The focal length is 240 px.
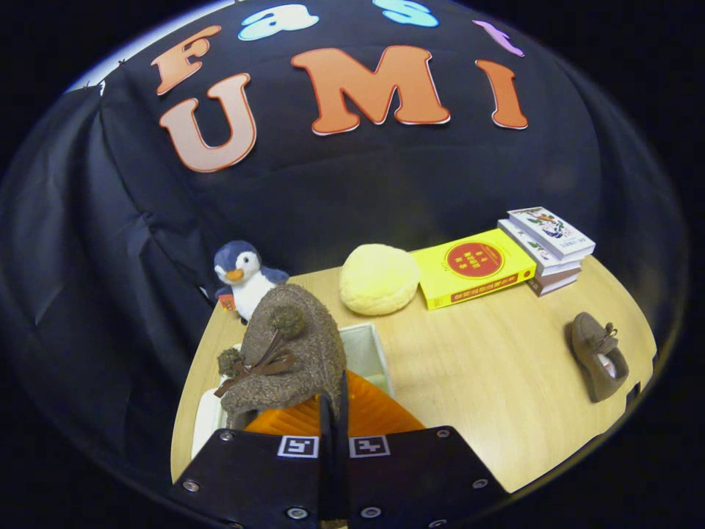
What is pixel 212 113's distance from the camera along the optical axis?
0.448 metres

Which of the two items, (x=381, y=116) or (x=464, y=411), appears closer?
(x=464, y=411)

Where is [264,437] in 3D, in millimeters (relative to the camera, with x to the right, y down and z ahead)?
(-30, 69, 59)

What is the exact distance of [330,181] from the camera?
24.17 inches

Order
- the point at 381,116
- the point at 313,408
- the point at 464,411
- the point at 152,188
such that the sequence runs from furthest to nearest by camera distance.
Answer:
the point at 152,188
the point at 381,116
the point at 464,411
the point at 313,408

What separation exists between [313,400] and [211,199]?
29.15 inches

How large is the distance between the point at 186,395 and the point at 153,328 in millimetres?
439

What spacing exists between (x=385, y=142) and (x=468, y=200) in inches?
12.48

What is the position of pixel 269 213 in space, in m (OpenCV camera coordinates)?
(-0.241, -0.175, 0.666)

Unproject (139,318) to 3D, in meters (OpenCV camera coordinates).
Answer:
(-0.736, 0.207, 0.570)

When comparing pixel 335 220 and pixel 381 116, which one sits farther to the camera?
pixel 335 220

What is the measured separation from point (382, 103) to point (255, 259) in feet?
1.746

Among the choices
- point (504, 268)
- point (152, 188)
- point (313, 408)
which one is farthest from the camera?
point (152, 188)

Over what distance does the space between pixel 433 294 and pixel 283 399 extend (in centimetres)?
41.3

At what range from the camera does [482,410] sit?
10.29 inches

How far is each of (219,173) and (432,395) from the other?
787 mm

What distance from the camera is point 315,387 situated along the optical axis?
0.106m

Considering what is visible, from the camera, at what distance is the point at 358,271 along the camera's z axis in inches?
18.07

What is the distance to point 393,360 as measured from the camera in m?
0.387

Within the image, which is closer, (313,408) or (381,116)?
(313,408)

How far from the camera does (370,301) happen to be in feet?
1.442

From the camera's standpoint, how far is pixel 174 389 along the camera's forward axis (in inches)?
24.95

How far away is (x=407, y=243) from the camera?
0.732m
